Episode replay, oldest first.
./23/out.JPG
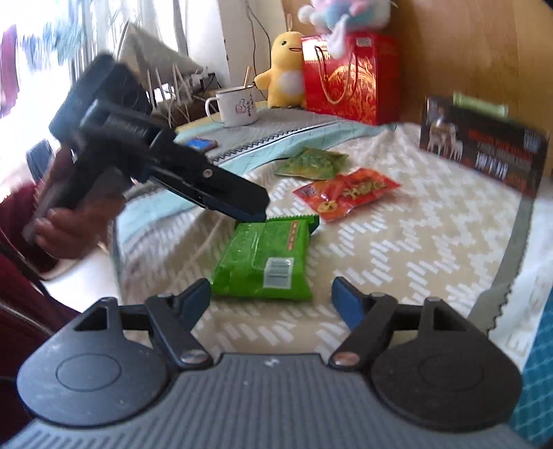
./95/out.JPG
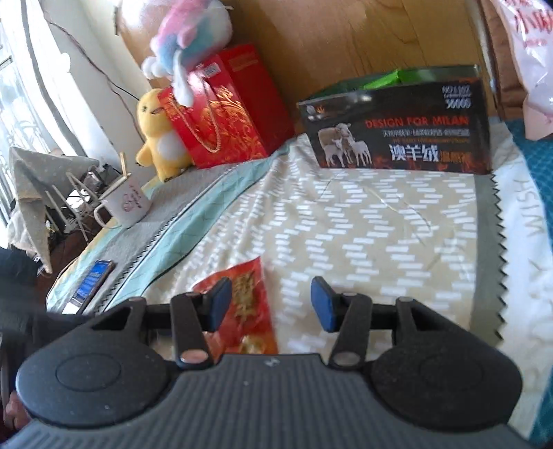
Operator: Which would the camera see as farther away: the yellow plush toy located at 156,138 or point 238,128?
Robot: the yellow plush toy located at 156,138
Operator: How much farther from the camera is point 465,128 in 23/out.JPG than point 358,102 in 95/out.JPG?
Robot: 4.3 centimeters
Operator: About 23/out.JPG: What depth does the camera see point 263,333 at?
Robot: 13.4 centimeters
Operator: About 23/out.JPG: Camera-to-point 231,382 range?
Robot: 4.8 centimeters
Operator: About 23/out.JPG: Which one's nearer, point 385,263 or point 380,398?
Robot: point 380,398
